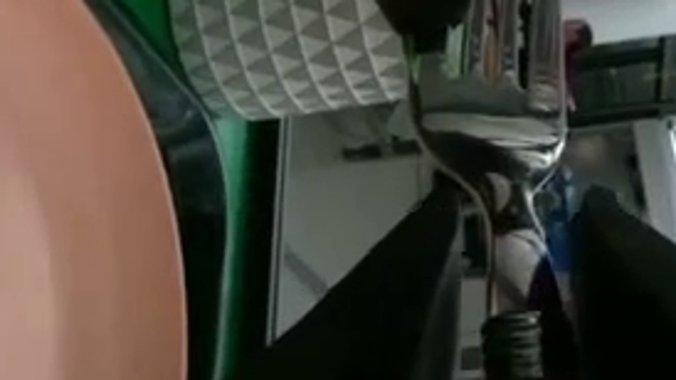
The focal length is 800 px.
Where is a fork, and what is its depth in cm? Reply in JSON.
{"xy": [492, 99], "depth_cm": 11.7}
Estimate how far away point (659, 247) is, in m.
0.09
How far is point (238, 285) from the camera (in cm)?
47.3
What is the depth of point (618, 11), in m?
4.60
